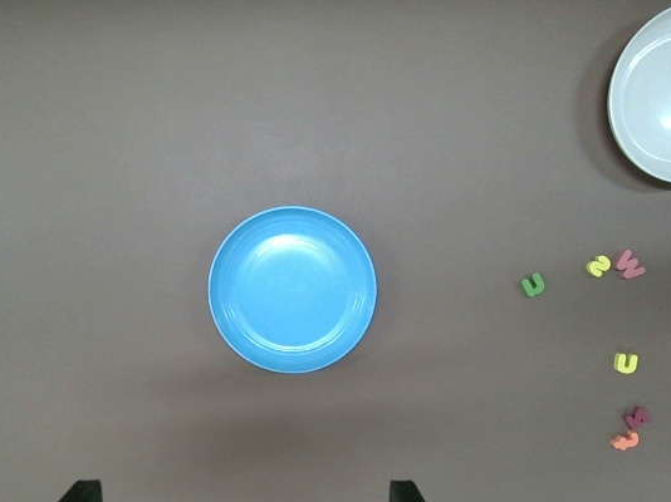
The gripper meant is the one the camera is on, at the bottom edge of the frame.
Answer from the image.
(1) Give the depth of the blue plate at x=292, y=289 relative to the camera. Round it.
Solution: The depth at the blue plate is 0.59 m.
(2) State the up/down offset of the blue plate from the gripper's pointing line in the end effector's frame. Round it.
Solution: According to the wrist camera, the blue plate sits relative to the claw's center line at 0.05 m up.
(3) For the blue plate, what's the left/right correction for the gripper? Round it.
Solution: The side-to-side move that centers the gripper on the blue plate is 0.03 m right.
